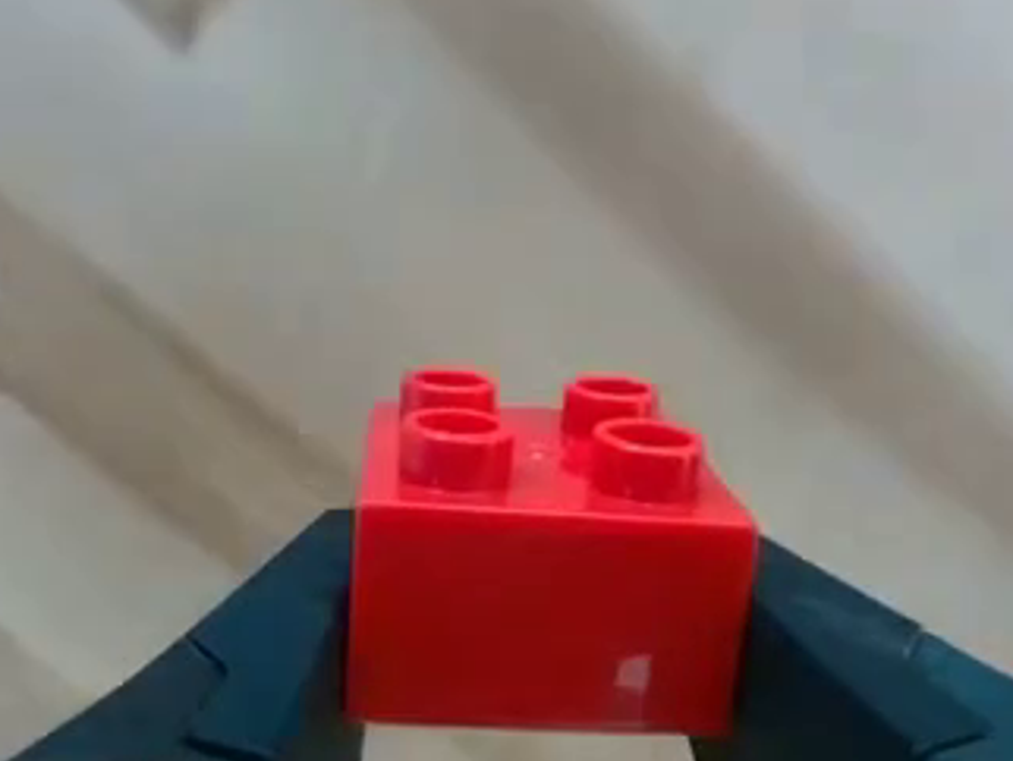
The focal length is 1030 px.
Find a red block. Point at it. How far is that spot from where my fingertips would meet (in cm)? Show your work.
Where the fingertips would meet: pixel (545, 565), depth: about 10.9 cm
Red block: pixel (552, 533), depth: about 8.2 cm
Ahead = object depth - fingertip depth = 8.2 - 10.9 = -2.7 cm
Right of the fingertips: about -0.2 cm
Down from the fingertips: about -0.7 cm
Total distance = sqrt(ahead^2 + right^2 + down^2) = sqrt((-2.7)^2 + (-0.2)^2 + (-0.7)^2) = 2.8 cm
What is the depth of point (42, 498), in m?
0.158
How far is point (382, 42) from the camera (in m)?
0.145
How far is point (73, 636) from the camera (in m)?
0.162
